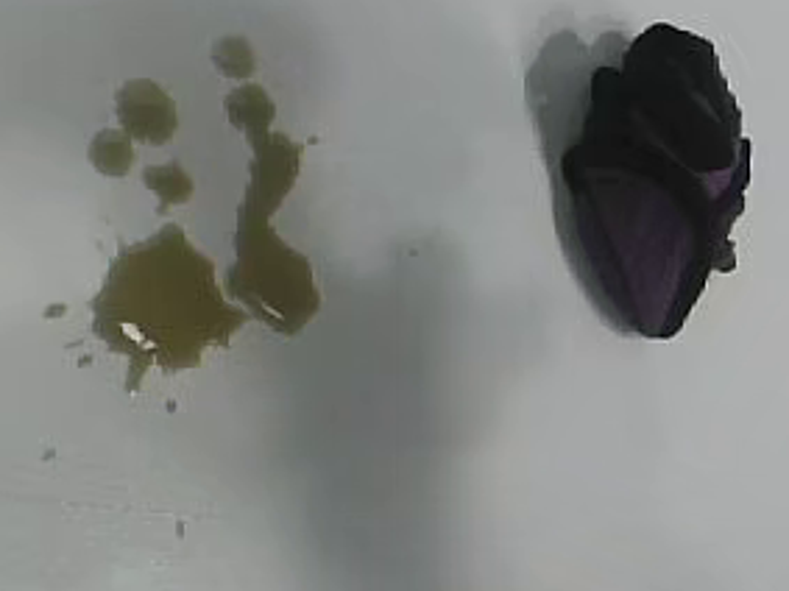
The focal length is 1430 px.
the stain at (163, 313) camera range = 35.2 centimetres
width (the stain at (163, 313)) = 3.2 centimetres
